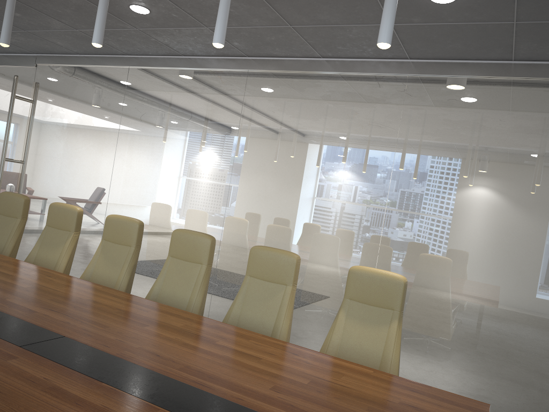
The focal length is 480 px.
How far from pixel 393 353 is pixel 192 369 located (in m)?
1.55

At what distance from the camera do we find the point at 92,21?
557 centimetres

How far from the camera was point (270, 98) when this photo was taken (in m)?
5.84

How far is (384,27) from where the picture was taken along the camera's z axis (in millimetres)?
2365

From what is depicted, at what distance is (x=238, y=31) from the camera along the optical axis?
5.09 meters

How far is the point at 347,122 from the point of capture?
5.39 m

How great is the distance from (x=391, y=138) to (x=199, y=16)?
7.82ft

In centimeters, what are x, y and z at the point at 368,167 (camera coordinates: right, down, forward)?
(103, -43, 525)

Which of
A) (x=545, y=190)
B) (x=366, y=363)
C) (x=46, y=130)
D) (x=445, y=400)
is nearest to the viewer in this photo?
(x=445, y=400)

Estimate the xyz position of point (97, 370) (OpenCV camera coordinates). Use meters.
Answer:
(-0.80, 0.74, 2.13)

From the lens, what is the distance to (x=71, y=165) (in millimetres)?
7272

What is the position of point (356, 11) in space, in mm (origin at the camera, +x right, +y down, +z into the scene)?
(711, -1678, 4106)

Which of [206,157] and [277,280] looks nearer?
[277,280]

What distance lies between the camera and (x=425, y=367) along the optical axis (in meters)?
4.86

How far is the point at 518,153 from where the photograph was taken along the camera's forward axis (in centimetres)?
462

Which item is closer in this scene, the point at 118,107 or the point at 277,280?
the point at 277,280

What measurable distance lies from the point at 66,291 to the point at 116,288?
84cm

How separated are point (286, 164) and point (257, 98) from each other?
94cm

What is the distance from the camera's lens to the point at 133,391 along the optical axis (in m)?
1.98

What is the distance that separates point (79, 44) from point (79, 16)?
4.47ft

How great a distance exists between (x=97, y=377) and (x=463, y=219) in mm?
3870

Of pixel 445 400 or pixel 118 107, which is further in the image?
pixel 118 107

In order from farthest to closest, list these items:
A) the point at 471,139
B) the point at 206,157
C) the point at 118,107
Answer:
the point at 118,107 > the point at 206,157 > the point at 471,139
